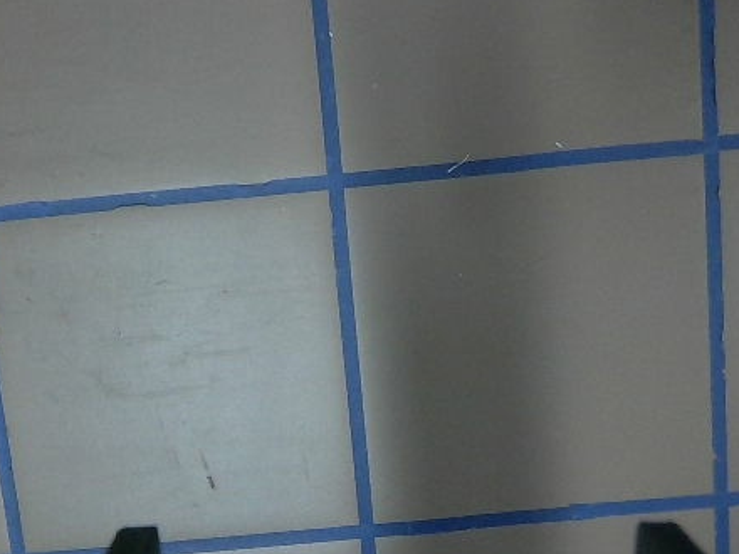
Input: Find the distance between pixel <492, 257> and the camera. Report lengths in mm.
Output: Close to 509 millimetres.
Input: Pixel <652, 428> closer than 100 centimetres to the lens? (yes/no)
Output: Yes.
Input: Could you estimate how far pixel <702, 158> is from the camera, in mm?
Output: Maybe 503 millimetres.
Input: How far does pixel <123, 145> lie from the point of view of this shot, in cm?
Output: The depth is 49 centimetres.
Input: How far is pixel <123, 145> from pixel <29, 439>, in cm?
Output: About 21 centimetres, straight-line.
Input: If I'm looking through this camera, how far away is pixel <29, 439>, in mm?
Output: About 517 millimetres from the camera.
